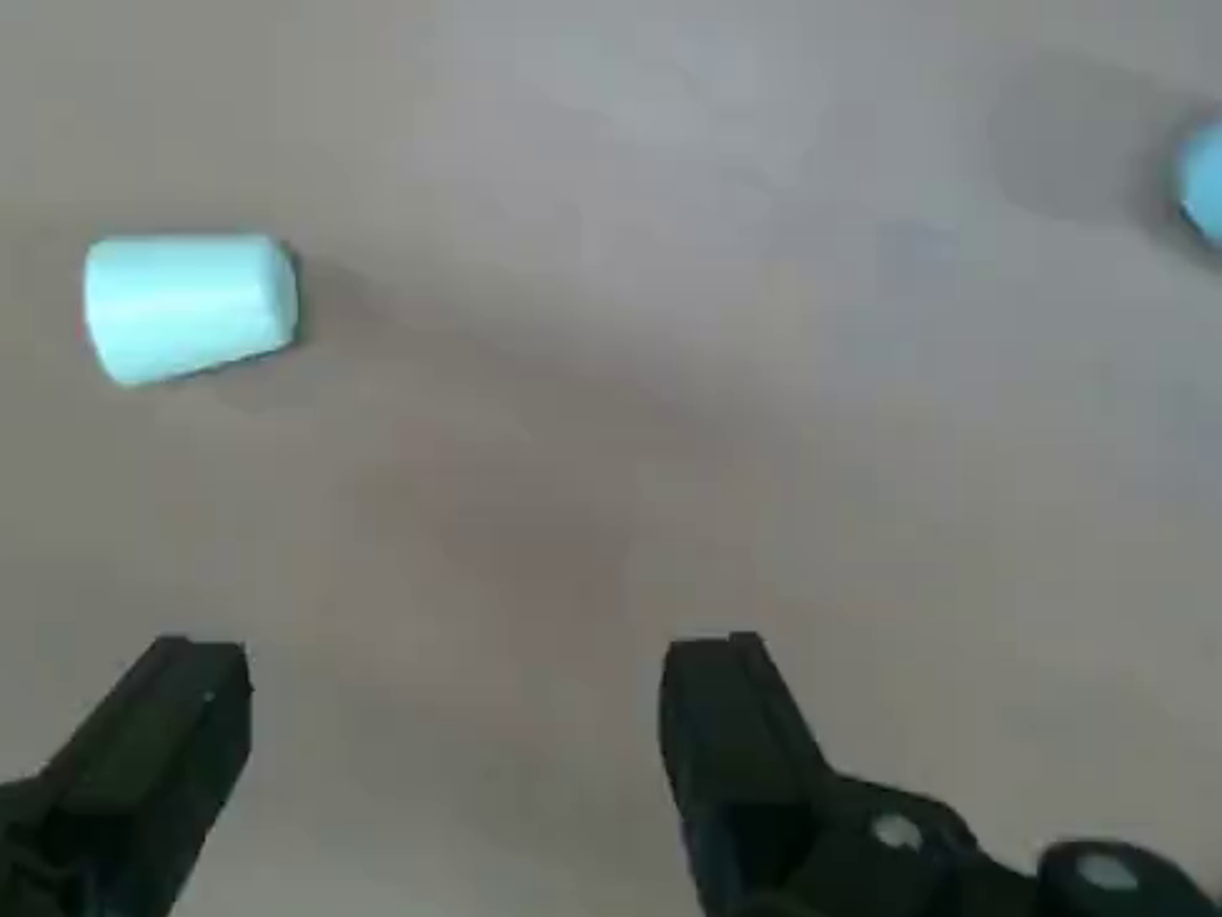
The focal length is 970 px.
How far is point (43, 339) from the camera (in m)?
0.526
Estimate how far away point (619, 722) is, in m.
0.528
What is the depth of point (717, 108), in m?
0.473
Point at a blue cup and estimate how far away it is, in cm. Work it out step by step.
Pixel: (179, 304)
Edge pixels: (86, 310), (296, 310)
Apparent size = 296 - 86 = 210 px
True size ≈ 9.6 cm
Distance from the camera = focal length × true size / apparent size = 970 × 9.6 / 210 = 44.3 cm
